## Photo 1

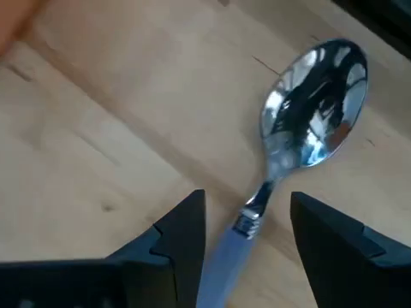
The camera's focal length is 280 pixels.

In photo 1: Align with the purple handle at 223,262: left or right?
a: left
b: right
a
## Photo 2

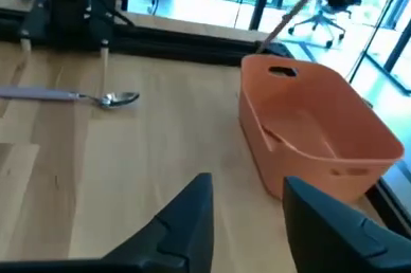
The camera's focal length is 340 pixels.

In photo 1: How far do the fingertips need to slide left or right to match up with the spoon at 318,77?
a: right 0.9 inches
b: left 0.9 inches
a
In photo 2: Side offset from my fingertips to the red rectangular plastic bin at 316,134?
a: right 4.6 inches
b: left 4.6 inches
a
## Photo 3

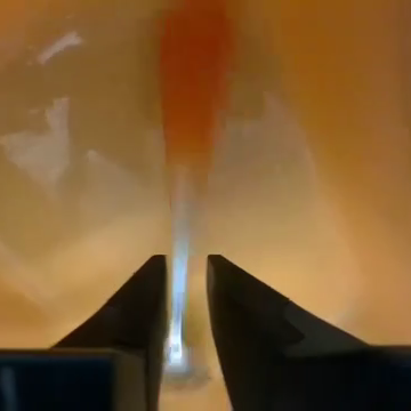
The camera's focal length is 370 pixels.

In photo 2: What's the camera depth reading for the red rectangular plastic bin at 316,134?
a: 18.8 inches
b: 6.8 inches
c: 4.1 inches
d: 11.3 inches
a
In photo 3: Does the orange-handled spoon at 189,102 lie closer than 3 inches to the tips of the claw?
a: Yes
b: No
a
